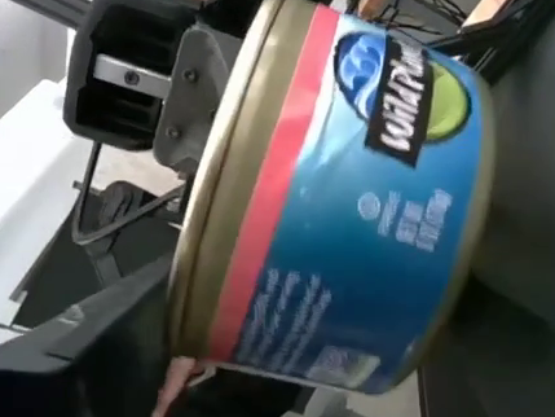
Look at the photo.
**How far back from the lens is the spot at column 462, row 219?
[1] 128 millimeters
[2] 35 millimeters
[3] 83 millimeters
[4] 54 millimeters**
[3]

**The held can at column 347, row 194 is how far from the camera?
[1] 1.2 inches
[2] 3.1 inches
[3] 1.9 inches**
[2]

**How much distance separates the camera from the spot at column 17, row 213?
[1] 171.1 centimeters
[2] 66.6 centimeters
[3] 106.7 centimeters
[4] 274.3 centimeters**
[4]

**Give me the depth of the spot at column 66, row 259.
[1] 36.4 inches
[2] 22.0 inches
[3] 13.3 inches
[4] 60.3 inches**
[1]

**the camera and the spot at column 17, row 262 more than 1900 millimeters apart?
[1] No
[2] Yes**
[2]

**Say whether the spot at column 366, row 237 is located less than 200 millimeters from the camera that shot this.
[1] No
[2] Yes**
[2]

